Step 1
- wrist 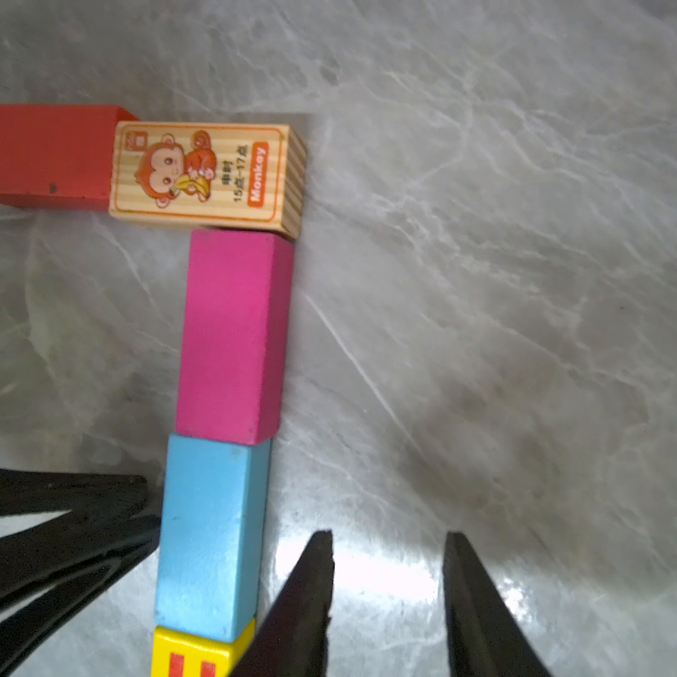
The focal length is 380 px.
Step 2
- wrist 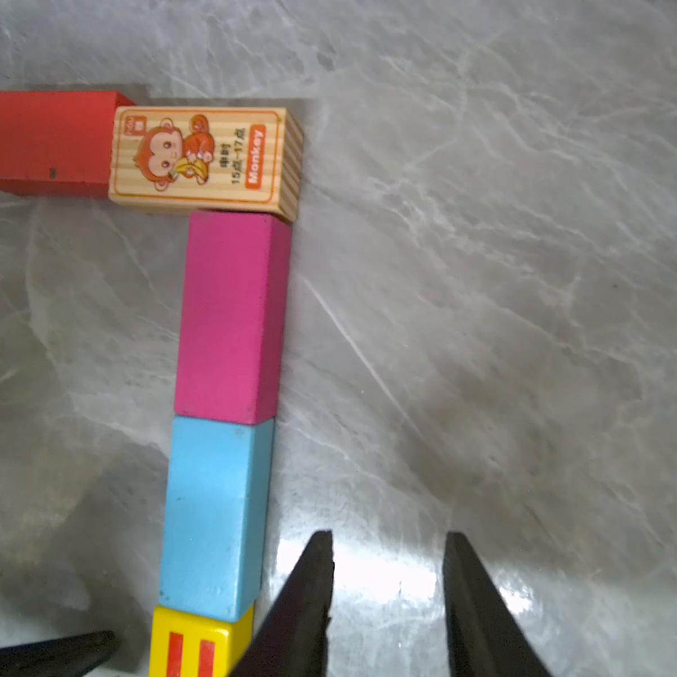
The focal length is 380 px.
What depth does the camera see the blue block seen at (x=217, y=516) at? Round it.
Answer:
0.12 m
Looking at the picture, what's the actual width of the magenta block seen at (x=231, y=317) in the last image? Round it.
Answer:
0.03 m
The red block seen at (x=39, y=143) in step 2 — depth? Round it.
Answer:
0.13 m
